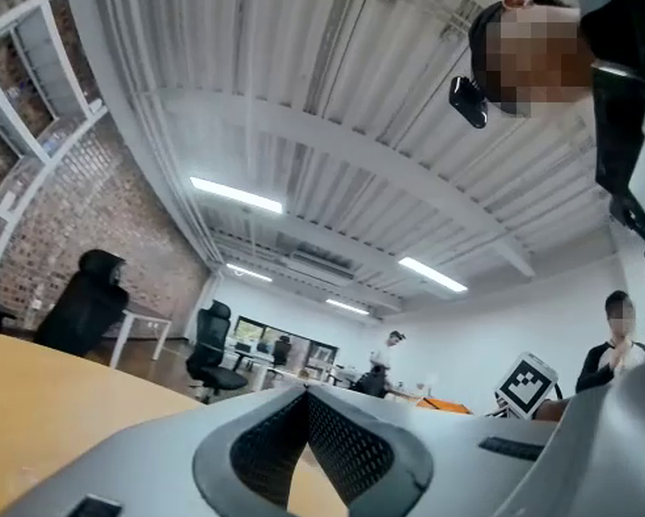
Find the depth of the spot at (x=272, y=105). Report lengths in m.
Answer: Roughly 1.64 m from the viewpoint.
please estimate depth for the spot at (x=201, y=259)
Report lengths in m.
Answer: 4.94 m or so.
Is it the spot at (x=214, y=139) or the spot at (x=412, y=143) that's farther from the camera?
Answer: The spot at (x=214, y=139) is further.
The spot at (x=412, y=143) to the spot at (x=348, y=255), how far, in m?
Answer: About 1.97 m, straight-line.
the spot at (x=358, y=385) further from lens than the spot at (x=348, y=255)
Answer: No
